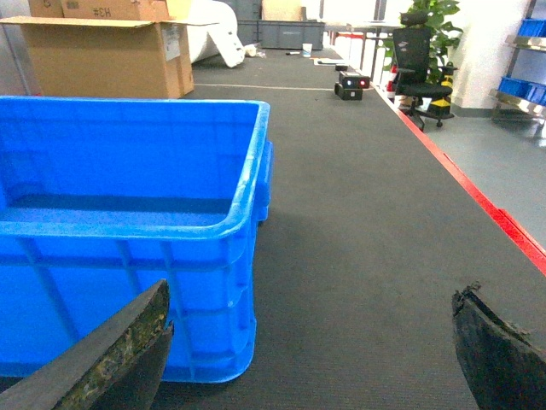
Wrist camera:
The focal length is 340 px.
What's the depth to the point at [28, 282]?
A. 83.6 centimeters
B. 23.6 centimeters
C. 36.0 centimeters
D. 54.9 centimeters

B

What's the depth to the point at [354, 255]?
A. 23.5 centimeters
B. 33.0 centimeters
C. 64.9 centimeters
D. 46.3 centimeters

D

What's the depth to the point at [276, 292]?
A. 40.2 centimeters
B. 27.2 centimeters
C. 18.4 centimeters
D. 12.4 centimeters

A

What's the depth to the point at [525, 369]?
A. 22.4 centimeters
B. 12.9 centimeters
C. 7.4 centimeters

C

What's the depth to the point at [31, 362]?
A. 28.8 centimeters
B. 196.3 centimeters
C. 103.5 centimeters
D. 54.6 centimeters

A

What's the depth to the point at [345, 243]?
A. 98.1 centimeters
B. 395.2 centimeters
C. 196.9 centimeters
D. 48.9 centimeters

D

